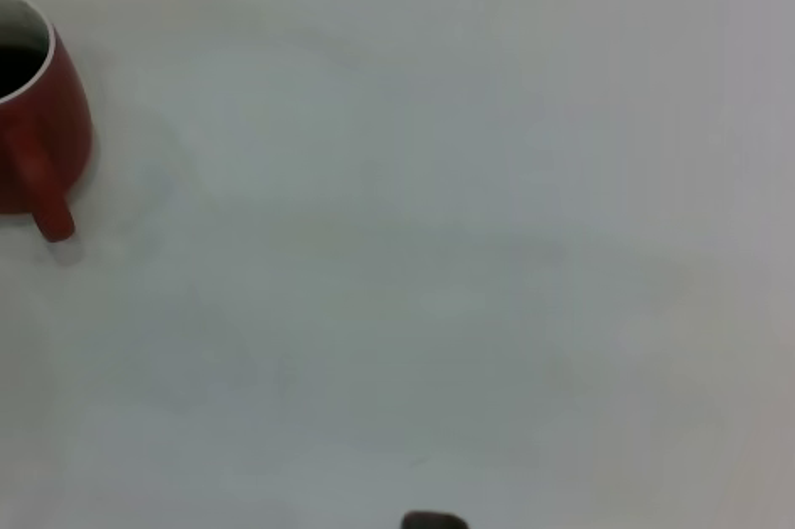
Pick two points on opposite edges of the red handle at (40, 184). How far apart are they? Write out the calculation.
Physical span ~ 6.3 cm
Edge pixels: (17, 125), (62, 239)
Apparent span = sqrt((62 - 17)**2 + (239 - 125)**2) = 123 px
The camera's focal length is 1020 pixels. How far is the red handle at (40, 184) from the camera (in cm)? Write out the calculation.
Distance from the camera = focal length * physical span / apparent span = 1020 * 6.3 / 123 = 52.2 cm
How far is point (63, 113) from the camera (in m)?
0.542
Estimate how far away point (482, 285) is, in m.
0.547
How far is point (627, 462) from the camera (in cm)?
49.9
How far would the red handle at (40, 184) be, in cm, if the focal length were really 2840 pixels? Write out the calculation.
Distance from the camera = focal length * physical span / apparent span = 2840 * 6.3 / 123 = 145.5 cm
